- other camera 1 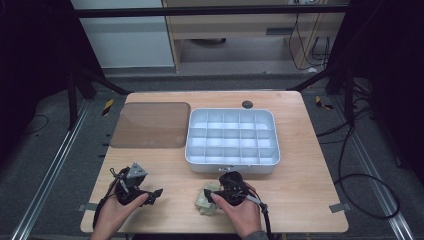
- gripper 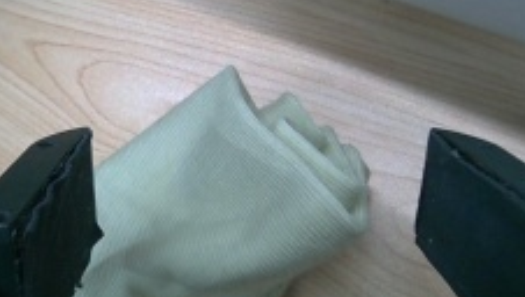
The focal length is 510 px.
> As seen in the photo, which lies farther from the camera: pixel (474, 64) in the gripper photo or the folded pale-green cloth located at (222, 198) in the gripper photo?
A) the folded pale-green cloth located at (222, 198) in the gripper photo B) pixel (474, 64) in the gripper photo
B
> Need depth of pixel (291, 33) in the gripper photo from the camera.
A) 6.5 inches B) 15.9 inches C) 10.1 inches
A
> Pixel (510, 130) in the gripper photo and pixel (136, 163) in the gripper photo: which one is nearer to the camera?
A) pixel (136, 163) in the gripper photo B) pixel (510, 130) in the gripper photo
A
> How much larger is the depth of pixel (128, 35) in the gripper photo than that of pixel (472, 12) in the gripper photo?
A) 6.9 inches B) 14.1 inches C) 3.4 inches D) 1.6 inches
D
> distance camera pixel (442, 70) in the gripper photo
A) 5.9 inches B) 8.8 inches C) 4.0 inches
A
